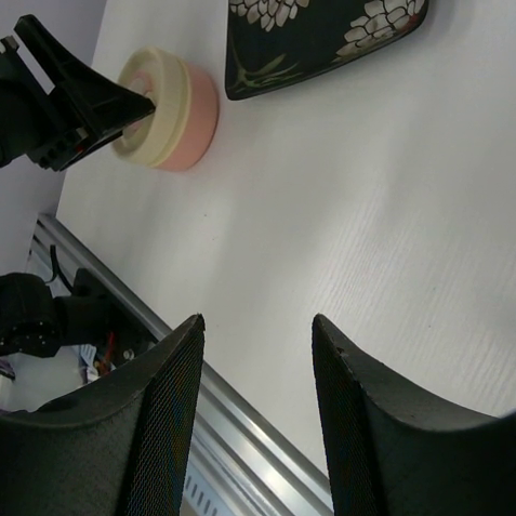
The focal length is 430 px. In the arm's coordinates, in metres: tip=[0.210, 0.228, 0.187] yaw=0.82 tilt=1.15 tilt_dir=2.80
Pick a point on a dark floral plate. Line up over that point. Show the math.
Dark floral plate: at (283, 42)
Where the gripper would land: (434, 318)
Offset right in the image ≈ -0.114 m
Offset up in the image ≈ 0.238 m
Image right, in the arm's axes = (cos(yaw), sin(yaw)) = (cos(0.82), sin(0.82)) = (0.682, 0.731)
Image up, in the arm's axes = (-sin(yaw), cos(yaw)) = (-0.731, 0.682)
Move = offset right * image right + offset up * image up = -0.114 * (0.682, 0.731) + 0.238 * (-0.731, 0.682) = (-0.252, 0.079) m
New position = tip + move = (0.210, 0.228) + (-0.252, 0.079) = (-0.042, 0.307) m
Length of the move = sqrt((-0.252)^2 + 0.079^2) = 0.264 m
Lined up to begin with (within 0.02 m)? 0.264 >= 0.02, so no
